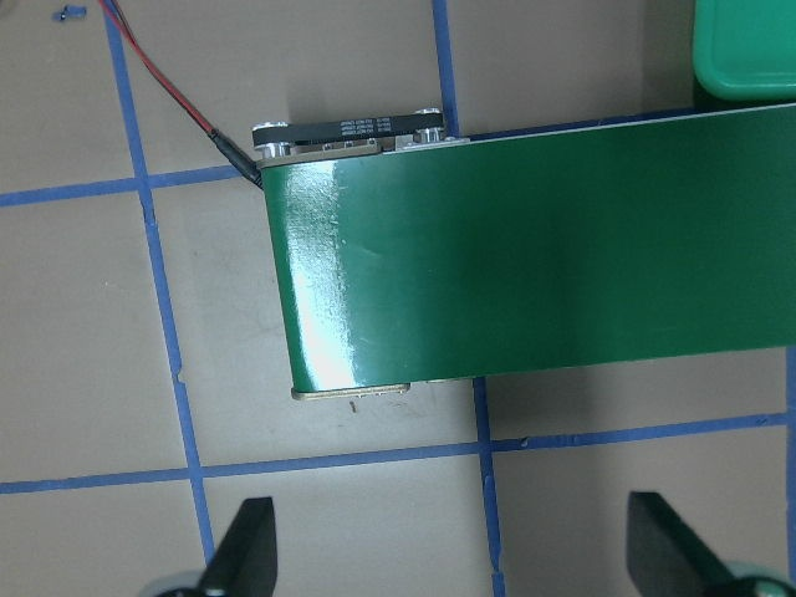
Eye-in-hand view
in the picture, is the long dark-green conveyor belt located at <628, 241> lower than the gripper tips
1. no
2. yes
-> 1.
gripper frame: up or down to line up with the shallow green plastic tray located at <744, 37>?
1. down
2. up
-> 2.
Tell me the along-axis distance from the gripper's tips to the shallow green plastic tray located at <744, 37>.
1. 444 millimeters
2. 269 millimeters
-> 2.
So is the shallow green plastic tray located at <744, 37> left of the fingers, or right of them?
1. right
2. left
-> 1.
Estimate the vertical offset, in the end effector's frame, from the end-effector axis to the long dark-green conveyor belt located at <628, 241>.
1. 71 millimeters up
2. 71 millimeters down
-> 1.
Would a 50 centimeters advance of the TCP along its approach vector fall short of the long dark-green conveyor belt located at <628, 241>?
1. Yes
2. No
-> 2.
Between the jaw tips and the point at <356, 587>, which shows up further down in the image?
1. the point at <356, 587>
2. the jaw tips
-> 1.
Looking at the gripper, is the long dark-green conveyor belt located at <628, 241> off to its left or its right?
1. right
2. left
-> 1.
